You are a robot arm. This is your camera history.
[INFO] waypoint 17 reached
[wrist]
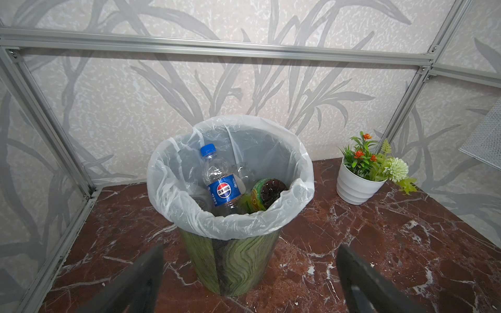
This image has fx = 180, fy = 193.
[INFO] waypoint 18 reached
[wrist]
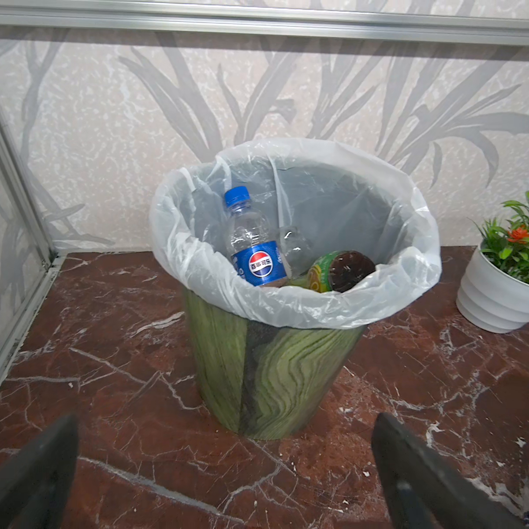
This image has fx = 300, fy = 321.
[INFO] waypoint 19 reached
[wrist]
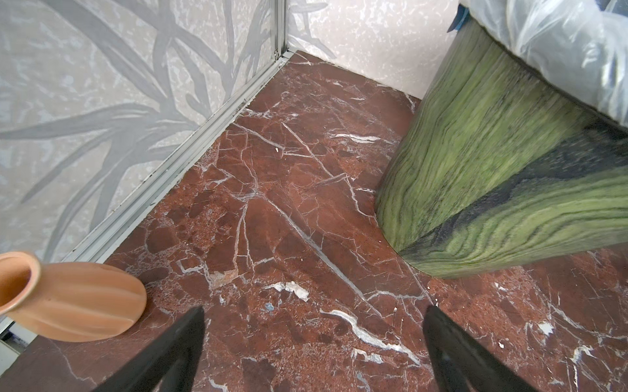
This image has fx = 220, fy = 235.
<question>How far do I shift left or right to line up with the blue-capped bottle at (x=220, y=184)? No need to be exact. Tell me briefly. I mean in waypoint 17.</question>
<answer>Roughly 5 cm left for the blue-capped bottle at (x=220, y=184).</answer>
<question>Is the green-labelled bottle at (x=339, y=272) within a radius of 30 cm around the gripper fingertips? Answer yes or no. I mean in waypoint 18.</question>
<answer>Yes</answer>
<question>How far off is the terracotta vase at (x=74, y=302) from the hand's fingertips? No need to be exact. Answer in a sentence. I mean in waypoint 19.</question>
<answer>It's 19 cm.</answer>
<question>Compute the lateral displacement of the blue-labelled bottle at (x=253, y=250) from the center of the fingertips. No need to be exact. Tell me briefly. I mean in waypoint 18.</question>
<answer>Something like 4 cm right.</answer>
